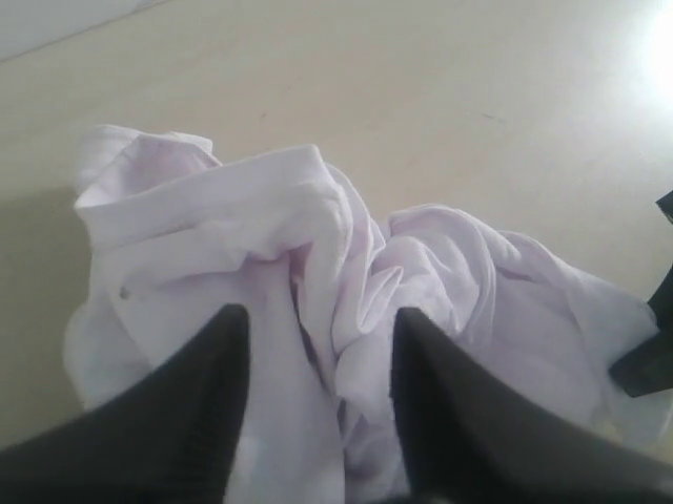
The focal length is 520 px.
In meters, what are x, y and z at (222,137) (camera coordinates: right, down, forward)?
(-0.079, -0.065, 0.367)

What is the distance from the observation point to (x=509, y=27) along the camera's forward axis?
49.1cm

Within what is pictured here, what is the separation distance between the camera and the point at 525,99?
455mm

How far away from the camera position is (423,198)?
0.384 metres

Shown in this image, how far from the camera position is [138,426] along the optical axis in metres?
0.065

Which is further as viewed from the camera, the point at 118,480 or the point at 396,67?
the point at 396,67

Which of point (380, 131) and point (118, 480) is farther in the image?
point (380, 131)

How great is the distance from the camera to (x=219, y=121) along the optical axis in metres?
0.371

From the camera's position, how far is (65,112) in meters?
0.346

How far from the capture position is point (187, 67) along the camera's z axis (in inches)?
15.15

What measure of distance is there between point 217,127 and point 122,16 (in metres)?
0.106

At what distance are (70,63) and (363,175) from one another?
218mm

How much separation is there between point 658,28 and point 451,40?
252 millimetres

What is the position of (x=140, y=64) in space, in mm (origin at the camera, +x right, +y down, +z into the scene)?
(-140, -118, 376)

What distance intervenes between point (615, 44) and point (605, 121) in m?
0.106

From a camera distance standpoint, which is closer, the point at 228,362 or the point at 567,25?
the point at 228,362

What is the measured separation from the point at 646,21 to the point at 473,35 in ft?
0.706

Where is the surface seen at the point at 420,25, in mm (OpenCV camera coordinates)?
(76, -181, 464)

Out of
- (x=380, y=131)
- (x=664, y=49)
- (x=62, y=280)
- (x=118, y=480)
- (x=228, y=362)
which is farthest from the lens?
(x=664, y=49)

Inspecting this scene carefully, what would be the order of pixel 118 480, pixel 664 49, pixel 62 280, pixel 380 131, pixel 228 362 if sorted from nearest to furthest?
pixel 118 480 → pixel 228 362 → pixel 62 280 → pixel 380 131 → pixel 664 49

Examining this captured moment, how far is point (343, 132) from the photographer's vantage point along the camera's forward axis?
1.291 feet

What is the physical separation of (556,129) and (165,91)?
0.321 metres

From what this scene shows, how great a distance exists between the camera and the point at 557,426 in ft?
0.219
